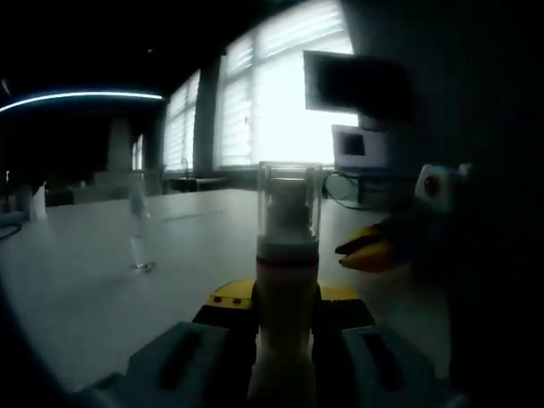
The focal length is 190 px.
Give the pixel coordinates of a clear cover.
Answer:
[288, 202]

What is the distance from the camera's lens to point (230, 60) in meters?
1.87

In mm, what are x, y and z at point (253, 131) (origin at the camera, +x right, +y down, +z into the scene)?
(-185, -704, 1755)

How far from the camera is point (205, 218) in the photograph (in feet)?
1.85

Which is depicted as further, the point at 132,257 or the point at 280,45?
the point at 280,45

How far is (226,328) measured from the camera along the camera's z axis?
0.07m

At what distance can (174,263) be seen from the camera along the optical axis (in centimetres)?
25.0

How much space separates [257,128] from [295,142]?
457 millimetres

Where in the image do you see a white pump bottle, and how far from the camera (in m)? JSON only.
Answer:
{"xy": [287, 287], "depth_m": 0.082}

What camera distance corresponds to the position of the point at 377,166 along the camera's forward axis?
907 mm

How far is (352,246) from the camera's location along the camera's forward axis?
200 millimetres

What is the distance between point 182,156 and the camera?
108.78 inches

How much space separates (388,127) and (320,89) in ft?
1.45

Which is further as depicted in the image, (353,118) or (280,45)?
(280,45)

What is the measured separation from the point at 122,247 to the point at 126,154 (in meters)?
4.93

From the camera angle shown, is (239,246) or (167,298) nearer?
(167,298)

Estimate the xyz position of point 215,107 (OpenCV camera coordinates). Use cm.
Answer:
(-72.1, -120.6, 209.5)

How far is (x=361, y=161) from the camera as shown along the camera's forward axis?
901 mm

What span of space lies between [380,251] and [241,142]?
1881 mm
